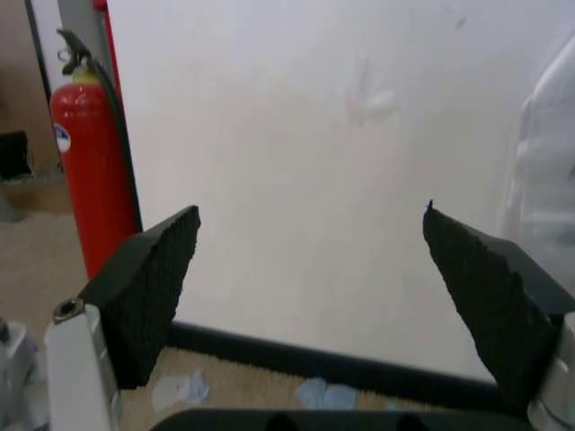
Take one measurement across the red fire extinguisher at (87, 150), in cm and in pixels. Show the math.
True span ≈ 12.2 cm
Edges: (61, 156), (126, 143)
Apparent span = √((126 - 61)² + (156 - 143)²) = 66 px
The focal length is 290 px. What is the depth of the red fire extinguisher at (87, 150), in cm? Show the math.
Distance = focal length × true span / apparent span = 290 × 12.2 / 66 = 53.6 cm
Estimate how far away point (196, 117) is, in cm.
49.3
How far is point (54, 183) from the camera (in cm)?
181.2
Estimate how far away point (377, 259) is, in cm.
46.6
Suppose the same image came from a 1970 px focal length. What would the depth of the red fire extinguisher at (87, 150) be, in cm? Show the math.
Distance = focal length × true span / apparent span = 1970 × 12.2 / 66 = 364.2 cm
